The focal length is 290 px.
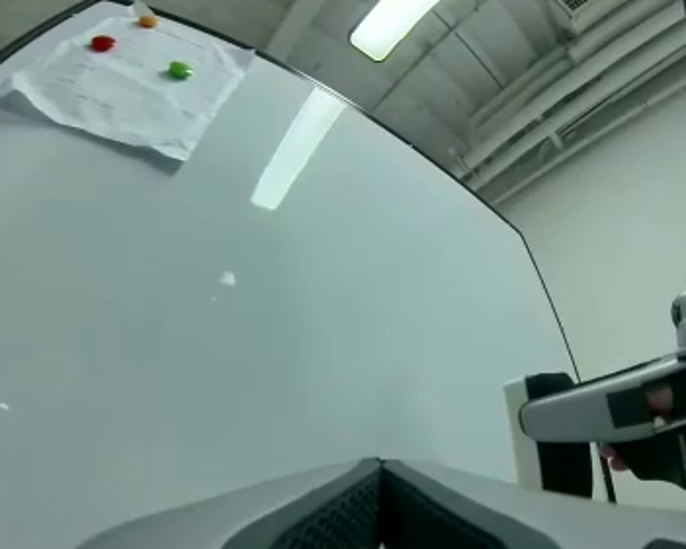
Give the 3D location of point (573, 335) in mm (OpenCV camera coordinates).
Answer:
(1274, 301, 1321)

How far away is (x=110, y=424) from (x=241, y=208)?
190mm

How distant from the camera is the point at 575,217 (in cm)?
146.2

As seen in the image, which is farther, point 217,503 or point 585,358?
point 585,358

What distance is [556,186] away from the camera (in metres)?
1.605

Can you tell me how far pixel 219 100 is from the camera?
0.314 m

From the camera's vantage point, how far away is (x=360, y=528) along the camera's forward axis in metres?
0.078

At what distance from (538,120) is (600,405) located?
1.916 m

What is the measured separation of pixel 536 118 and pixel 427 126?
2.241 feet

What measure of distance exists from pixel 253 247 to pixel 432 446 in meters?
0.239

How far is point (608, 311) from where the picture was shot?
1193mm

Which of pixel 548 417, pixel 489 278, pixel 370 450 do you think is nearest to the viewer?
pixel 548 417

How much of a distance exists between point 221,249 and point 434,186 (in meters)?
0.461

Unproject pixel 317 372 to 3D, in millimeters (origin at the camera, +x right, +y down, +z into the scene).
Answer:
(-20, 73, 214)

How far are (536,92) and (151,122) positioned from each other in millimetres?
1887

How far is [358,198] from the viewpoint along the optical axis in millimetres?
371

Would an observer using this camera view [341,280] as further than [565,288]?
No

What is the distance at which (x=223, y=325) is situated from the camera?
0.193 metres

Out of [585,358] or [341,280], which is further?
[585,358]

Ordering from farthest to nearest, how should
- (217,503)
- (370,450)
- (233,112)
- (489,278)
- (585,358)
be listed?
(585,358), (489,278), (233,112), (370,450), (217,503)

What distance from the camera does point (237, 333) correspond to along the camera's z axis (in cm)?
19.6

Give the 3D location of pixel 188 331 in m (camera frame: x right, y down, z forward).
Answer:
(-0.099, 0.034, 0.177)

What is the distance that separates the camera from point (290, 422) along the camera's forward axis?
0.182 meters
